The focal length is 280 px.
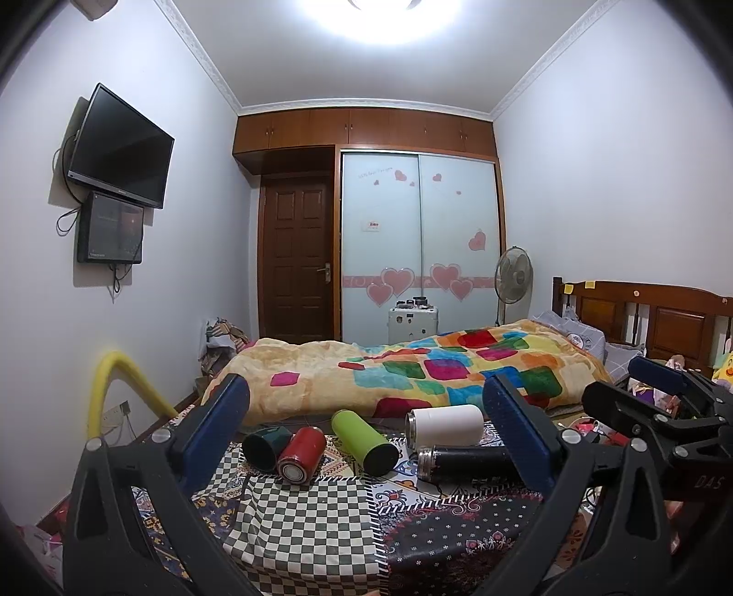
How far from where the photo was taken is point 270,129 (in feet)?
7.29

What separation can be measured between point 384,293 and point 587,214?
170.4 centimetres

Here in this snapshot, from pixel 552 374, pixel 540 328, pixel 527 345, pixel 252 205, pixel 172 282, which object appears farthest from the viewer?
pixel 252 205

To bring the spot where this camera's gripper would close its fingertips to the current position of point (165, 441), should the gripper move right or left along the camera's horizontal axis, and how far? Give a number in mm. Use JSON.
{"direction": "left", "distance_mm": 59}

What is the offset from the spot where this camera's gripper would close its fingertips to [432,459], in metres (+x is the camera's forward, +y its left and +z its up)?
(0.226, -0.097, -0.207)

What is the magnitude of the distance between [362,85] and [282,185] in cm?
144.6

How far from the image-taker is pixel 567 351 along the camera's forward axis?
1.01m

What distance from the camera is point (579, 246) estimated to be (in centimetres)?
137.5

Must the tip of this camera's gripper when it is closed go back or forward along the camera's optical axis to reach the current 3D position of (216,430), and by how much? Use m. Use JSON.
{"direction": "back", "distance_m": 0.053}

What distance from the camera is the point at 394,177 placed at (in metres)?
2.34

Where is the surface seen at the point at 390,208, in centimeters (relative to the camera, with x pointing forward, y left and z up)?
(235.8, -19.9, 74.9)

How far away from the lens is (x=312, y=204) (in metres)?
2.92

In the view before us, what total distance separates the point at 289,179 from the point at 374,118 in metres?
1.20

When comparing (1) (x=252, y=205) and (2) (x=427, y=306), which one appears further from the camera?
(1) (x=252, y=205)

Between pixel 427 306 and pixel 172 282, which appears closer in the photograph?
pixel 172 282

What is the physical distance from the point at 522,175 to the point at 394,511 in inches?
97.12

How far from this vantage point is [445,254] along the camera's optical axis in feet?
7.82

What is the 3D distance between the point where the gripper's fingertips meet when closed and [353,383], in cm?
70.7

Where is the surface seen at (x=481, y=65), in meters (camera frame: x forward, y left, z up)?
(1.494, -0.885, 1.772)

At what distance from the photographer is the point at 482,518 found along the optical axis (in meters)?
0.26

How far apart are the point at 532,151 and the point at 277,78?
2165 millimetres

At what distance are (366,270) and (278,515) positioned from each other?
7.106 feet

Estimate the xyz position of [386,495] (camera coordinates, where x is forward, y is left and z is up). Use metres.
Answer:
(0.343, -0.029, -0.299)

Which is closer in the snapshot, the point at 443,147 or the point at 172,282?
the point at 172,282

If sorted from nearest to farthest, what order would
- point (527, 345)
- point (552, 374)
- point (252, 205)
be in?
point (552, 374) → point (527, 345) → point (252, 205)

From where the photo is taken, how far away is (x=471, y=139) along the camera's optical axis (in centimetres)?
230.1

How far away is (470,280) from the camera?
2.40 m
